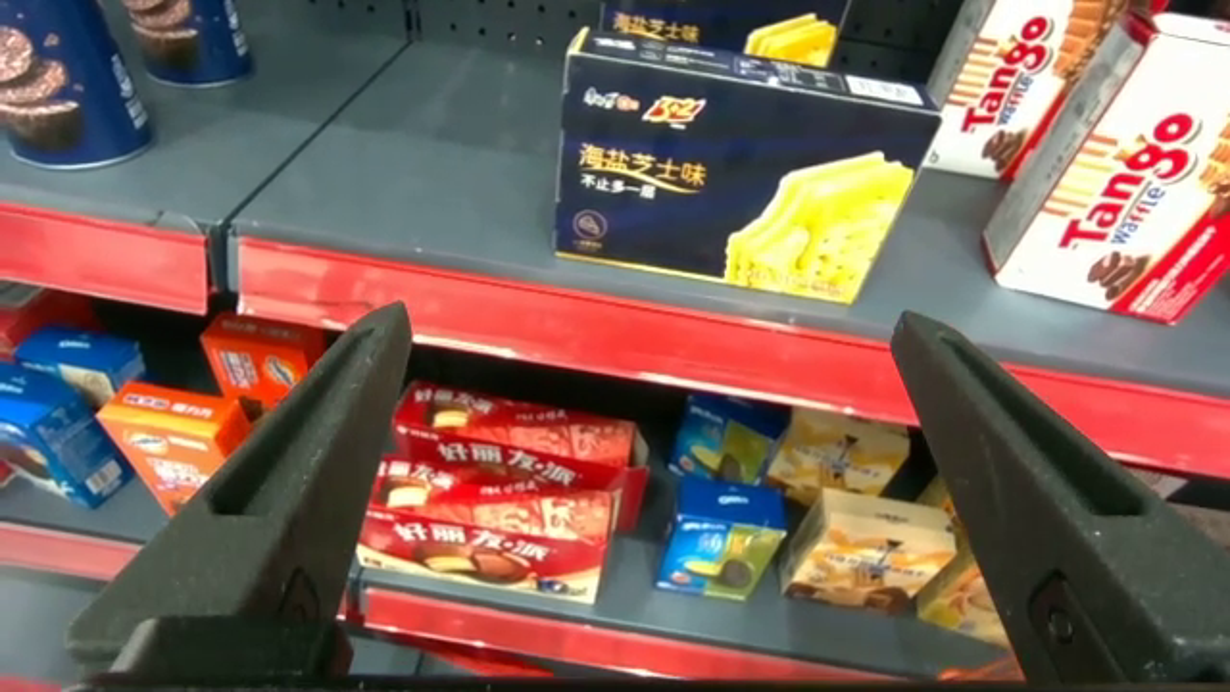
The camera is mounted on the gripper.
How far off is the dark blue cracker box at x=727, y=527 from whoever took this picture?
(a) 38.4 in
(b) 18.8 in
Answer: (b)
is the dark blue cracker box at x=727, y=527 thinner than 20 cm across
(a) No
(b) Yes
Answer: (b)
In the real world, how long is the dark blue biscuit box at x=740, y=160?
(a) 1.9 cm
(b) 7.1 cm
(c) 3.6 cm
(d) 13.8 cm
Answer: (d)
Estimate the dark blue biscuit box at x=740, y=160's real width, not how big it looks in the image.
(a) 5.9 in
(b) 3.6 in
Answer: (b)
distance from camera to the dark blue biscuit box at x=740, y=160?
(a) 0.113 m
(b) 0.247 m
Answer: (b)
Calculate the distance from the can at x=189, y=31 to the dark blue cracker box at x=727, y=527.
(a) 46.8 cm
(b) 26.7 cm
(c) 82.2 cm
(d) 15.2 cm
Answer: (a)
